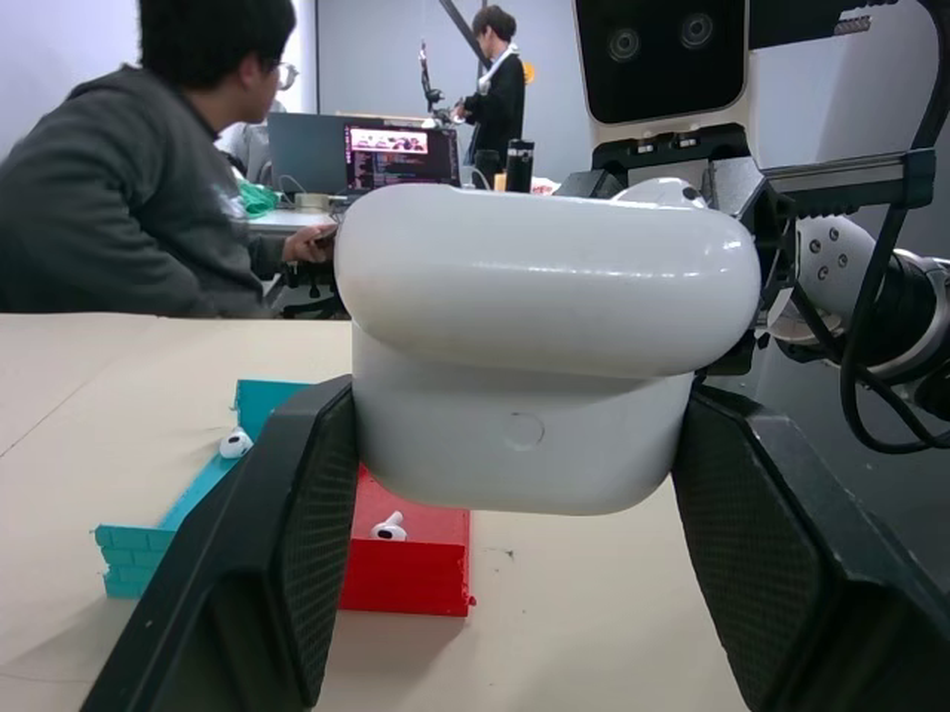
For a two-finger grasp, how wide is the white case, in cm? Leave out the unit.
4.9
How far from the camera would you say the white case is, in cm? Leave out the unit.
7.7
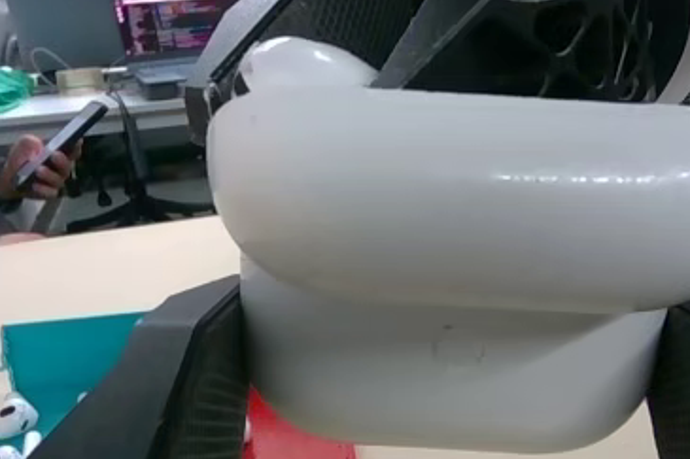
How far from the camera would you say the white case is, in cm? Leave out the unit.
7.0
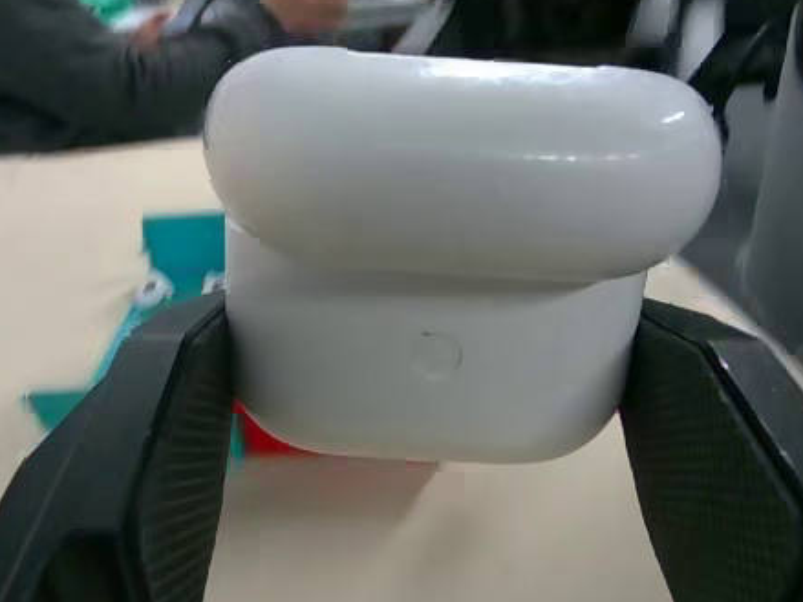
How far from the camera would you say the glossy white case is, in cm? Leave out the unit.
7.6
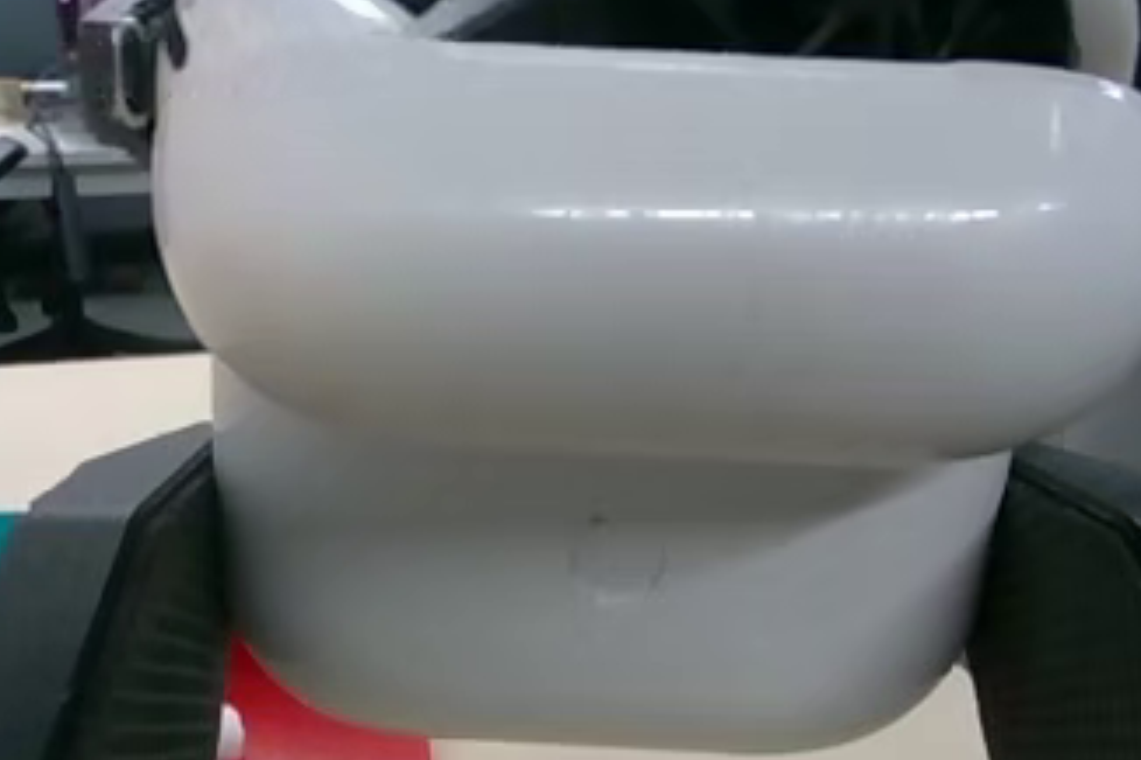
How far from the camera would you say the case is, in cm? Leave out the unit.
7.0
